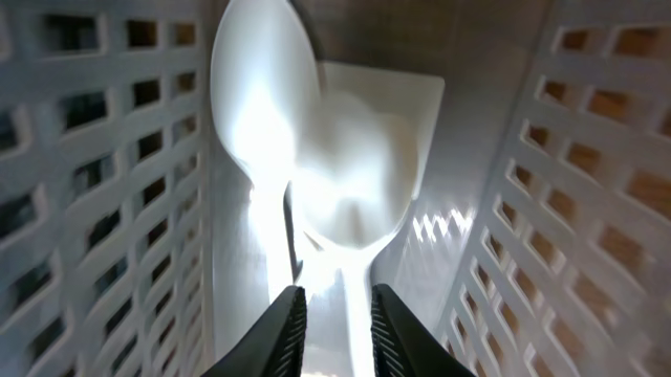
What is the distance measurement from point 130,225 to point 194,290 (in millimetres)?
60

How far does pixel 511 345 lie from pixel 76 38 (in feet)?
0.44

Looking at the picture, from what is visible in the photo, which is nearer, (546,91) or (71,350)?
(71,350)

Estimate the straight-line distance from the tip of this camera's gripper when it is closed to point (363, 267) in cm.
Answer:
4.2

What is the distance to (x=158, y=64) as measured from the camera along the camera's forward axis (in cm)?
8.8

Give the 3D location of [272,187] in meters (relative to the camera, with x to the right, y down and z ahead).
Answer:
(-0.022, 0.000, 0.126)

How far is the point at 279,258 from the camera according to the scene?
13.9 cm

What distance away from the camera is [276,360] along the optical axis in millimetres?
60

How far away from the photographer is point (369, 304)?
140 mm

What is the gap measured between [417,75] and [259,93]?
0.05 metres

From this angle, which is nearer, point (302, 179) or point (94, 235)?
point (94, 235)

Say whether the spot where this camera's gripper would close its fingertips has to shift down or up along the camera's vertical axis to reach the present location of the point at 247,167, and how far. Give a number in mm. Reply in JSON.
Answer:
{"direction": "up", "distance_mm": 42}

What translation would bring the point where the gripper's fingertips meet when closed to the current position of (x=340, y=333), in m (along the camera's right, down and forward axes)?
(0.004, 0.030, 0.056)

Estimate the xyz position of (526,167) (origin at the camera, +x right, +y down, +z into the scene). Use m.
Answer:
(0.061, -0.006, 0.106)

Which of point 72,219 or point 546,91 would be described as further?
point 546,91

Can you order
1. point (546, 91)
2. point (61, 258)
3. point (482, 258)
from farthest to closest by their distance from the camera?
point (482, 258) → point (546, 91) → point (61, 258)

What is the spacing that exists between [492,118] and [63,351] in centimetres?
13.5

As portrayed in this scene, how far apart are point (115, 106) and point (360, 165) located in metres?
0.07

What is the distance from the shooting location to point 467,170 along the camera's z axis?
0.415 ft

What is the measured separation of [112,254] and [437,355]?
0.08 metres

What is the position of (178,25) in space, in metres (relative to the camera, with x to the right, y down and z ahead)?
(-0.043, -0.045, 0.095)

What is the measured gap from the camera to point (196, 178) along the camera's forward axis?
12.4cm

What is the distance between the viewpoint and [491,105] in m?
0.12

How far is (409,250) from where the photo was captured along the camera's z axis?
14.1 cm

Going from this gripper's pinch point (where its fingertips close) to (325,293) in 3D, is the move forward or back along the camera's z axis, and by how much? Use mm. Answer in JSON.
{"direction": "forward", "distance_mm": 48}

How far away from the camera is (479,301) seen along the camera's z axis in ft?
0.41

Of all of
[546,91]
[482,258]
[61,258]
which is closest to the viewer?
[61,258]
